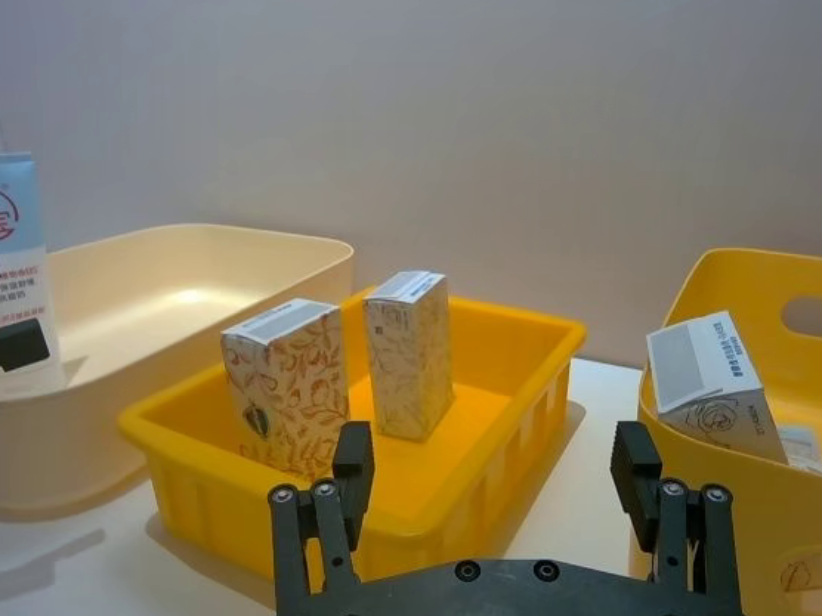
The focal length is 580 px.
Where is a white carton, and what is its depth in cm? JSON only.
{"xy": [405, 313], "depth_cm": 35.3}
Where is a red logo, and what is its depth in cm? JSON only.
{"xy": [2, 214], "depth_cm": 39.5}
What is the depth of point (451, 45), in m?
0.47
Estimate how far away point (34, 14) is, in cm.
63.4
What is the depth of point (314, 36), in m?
0.52
